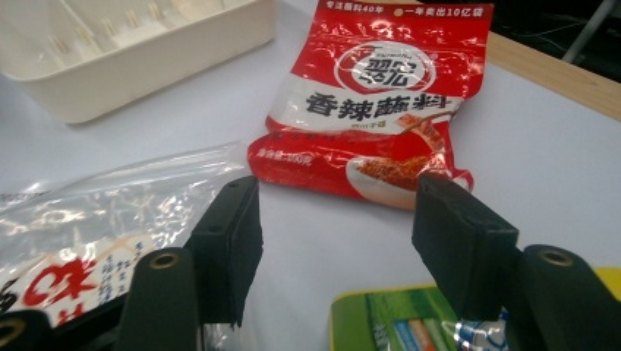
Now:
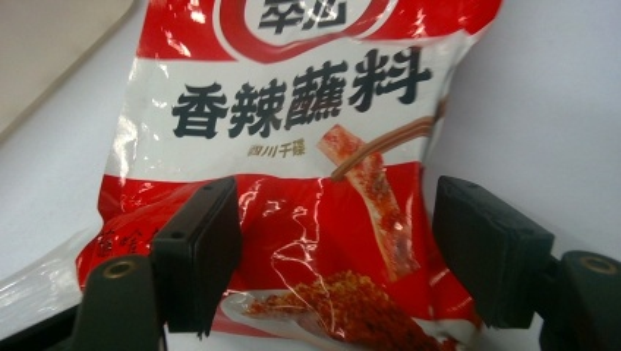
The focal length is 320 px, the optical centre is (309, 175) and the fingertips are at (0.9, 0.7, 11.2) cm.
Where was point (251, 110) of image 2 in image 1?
[351, 109]
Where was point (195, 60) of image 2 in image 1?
[321, 83]
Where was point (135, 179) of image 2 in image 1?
[281, 123]
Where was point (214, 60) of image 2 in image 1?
[332, 86]
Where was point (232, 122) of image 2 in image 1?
[340, 112]
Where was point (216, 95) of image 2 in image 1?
[331, 100]
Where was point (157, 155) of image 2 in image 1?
[296, 116]
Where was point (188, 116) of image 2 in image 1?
[315, 104]
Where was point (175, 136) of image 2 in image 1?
[306, 111]
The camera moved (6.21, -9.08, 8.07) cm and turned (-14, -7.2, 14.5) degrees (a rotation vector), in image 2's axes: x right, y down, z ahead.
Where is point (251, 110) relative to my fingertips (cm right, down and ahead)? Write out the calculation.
Match in image 1: (351, 109)
Lens distortion: small
With the camera's turn undone = (351, 109) rotated by (14, 7.2, -14.5) degrees = (368, 4)
Parallax in x = 368 - 251 = 117 px
Pixels from centre = 368 - 309 = 59 px
Depth = (focal length × move right - pixels from centre × move ahead) / parallax = (320 × 6.21 - 59 × 8.07) / 117 = (1987.2 - 476.13) / 117 = 1511.07 / 117 = 12.9 cm
Right of the camera = (x - centre x) × depth / focal length = (251 - 309) × 12.9 / 320 = -2.3 cm
Down from the camera = (y - centre y) × depth / focal length = (110 - 175) × 12.9 / 320 = -2.6 cm
Offset = (right, down, depth) - fingertips = (-2.3, -2.6, 12.9) - (0.9, 0.7, 11.2) = (-3.2, -3.3, 1.7) cm
Would closing now pinch that exact spot? no
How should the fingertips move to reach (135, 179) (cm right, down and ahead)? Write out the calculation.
Match in image 1: (281, 123)
Lens distortion: small
With the camera's turn undone = (281, 123) rotated by (14, 7.2, -14.5) degrees = (297, 43)
Parallax in x = 297 - 135 = 162 px
Pixels from centre = 297 - 309 = -12 px
Depth = (focal length × move right - pixels from centre × move ahead) / parallax = (320 × 6.21 - (-12) × 8.07) / 162 = (1987.2 - (-96.84)) / 162 = 2084.04 / 162 = 12.9 cm
Right of the camera = (x - centre x) × depth / focal length = (135 - 309) × 12.9 / 320 = -7.0 cm
Down from the camera = (y - centre y) × depth / focal length = (179 - 175) × 12.9 / 320 = 0.2 cm
Offset = (right, down, depth) - fingertips = (-7.0, 0.2, 12.9) - (0.9, 0.7, 11.2) = (-7.9, -0.5, 1.7) cm
Would closing now pinch that exact spot? no
